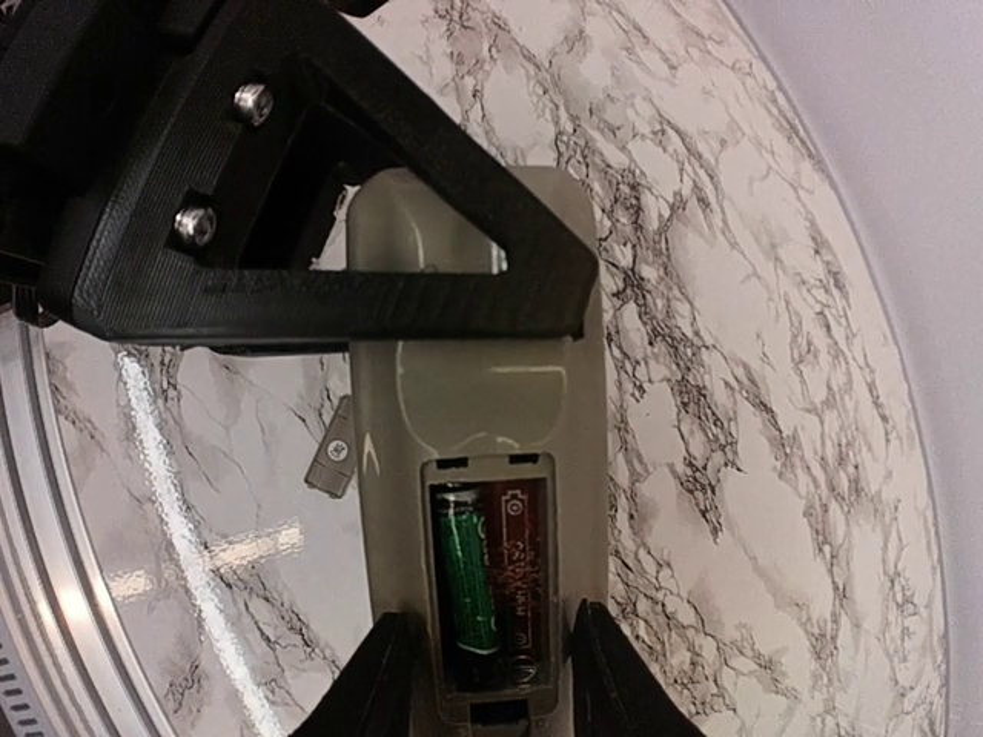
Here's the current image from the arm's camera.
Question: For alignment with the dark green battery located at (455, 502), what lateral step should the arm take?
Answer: left 0.7 cm

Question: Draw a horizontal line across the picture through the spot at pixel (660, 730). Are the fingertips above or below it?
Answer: above

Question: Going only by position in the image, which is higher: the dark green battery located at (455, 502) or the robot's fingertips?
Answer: the dark green battery located at (455, 502)

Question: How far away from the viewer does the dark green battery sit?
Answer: approximately 9.4 cm

